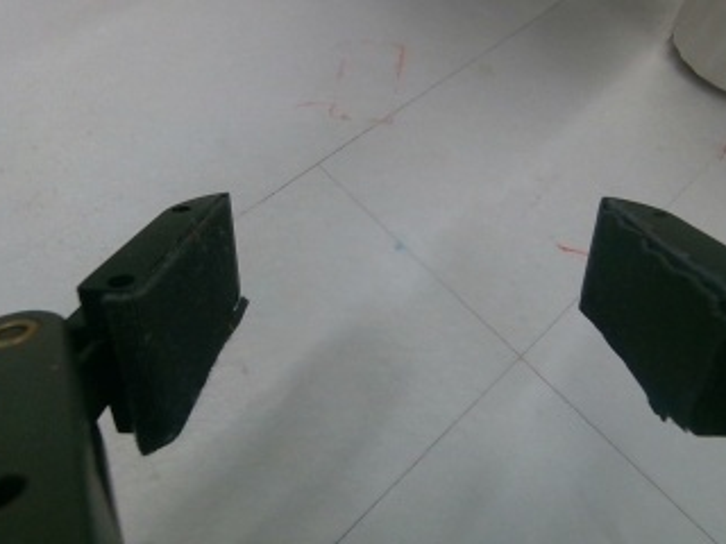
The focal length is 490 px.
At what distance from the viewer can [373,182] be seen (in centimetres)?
16.9

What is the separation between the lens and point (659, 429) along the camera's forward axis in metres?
0.132

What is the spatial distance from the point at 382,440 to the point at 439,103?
12.4 centimetres

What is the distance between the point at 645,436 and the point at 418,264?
0.262ft

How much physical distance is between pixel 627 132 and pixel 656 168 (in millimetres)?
18

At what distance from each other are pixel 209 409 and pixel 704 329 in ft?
0.380

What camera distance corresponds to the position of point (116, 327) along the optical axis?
72mm

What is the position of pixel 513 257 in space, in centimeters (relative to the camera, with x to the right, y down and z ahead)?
(4.8, -0.5, 15.6)

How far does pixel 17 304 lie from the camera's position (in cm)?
14.9

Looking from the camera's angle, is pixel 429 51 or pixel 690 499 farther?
pixel 429 51

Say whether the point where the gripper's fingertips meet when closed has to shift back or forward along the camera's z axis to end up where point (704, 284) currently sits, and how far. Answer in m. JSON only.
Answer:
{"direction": "back", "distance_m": 0.037}

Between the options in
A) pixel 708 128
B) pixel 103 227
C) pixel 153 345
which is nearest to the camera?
pixel 153 345

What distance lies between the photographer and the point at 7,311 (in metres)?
0.147

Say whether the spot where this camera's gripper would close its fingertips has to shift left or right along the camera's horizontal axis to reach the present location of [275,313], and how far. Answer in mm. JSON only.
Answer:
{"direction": "left", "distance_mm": 34}

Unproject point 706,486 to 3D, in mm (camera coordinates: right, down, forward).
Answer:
(90, 56, 125)

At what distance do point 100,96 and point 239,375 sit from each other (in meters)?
0.123

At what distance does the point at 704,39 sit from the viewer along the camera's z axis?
0.582 ft

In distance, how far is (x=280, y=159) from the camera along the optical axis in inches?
6.82

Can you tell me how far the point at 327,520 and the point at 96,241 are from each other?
110 mm

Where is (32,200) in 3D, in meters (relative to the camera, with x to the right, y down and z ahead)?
(-0.109, -0.024, 0.165)

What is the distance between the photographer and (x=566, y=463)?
0.128 m

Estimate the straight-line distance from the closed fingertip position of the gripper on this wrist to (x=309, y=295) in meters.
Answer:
0.051

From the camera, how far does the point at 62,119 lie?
0.593ft

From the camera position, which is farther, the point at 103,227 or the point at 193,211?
the point at 103,227

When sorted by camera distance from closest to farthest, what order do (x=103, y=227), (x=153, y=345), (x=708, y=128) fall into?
1. (x=153, y=345)
2. (x=103, y=227)
3. (x=708, y=128)

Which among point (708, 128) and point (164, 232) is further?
point (708, 128)

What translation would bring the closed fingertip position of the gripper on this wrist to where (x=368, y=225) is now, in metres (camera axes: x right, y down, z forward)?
(-0.006, -0.011, 0.054)
